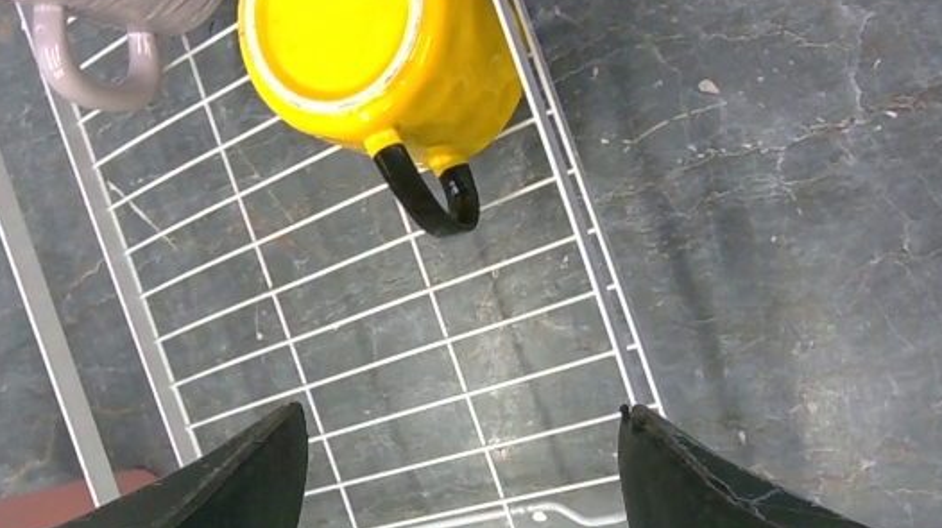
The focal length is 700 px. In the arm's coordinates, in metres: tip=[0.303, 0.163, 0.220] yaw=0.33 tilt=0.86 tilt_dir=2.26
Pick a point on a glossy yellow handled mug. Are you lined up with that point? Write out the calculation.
Glossy yellow handled mug: at (371, 36)
Spot straight below the gripper: (622, 348)
Offset right in the image ≈ -0.061 m
Offset up in the image ≈ 0.112 m
Image right, in the arm's axes = (cos(yaw), sin(yaw)) = (cos(0.33), sin(0.33)) = (0.946, 0.324)
Image up, in the arm's axes = (-sin(yaw), cos(yaw)) = (-0.324, 0.946)
Move = offset right × image right + offset up × image up = -0.061 × (0.946, 0.324) + 0.112 × (-0.324, 0.946) = (-0.094, 0.086) m
Target = tip + move = (0.303, 0.163) + (-0.094, 0.086) = (0.209, 0.249) m
Length of the move = √((-0.094)² + 0.086²) = 0.127 m
Lined up (within 0.02 m)? 0.127 ≥ 0.02, so no
